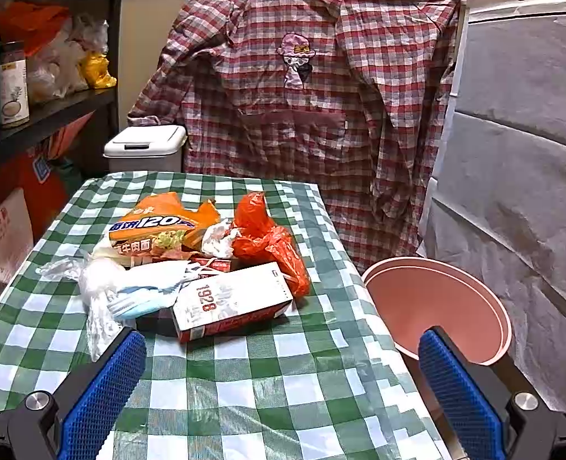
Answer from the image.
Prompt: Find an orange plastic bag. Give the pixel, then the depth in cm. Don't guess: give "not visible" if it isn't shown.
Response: (x=269, y=240), 41.6 centimetres

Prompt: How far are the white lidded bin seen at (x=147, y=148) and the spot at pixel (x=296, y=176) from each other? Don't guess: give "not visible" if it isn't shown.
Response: Somewhere around 42.2 centimetres.

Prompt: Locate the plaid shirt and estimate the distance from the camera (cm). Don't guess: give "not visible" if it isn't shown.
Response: (x=306, y=92), 85.0 centimetres

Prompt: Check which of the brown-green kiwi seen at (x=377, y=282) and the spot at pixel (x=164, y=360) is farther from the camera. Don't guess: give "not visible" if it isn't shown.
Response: not visible

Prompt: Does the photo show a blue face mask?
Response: yes

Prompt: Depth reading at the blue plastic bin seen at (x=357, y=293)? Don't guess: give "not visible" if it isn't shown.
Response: not visible

